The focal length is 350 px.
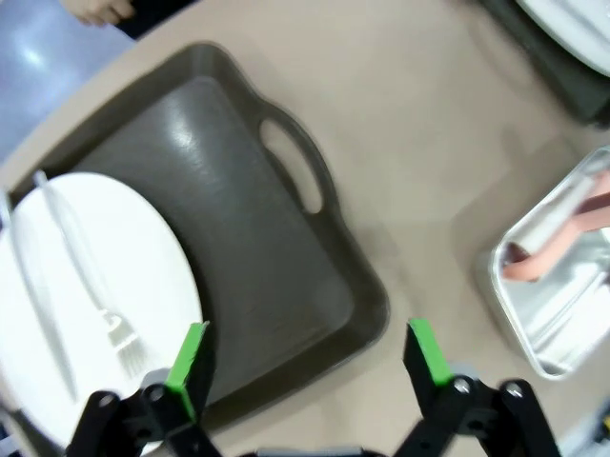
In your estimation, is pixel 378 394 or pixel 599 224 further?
pixel 378 394

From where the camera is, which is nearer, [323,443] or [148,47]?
[323,443]

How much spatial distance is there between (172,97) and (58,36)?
1820 mm

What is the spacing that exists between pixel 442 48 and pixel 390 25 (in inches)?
2.16

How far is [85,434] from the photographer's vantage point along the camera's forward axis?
2.75 inches

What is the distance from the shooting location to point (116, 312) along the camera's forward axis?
26.3 cm

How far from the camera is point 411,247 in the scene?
0.862 ft

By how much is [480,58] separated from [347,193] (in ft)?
0.647

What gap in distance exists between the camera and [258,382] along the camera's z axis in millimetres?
251

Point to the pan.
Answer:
(500,280)

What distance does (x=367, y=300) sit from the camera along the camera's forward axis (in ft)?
0.830

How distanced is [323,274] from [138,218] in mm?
152

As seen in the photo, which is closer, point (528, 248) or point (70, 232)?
point (528, 248)

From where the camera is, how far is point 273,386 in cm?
24.2

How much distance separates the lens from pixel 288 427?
25.2 centimetres

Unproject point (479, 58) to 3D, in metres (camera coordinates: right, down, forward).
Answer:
(0.172, -0.171, 0.277)

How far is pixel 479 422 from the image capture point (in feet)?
0.288

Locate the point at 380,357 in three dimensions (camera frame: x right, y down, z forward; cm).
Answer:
(6.0, 9.7, 25.6)
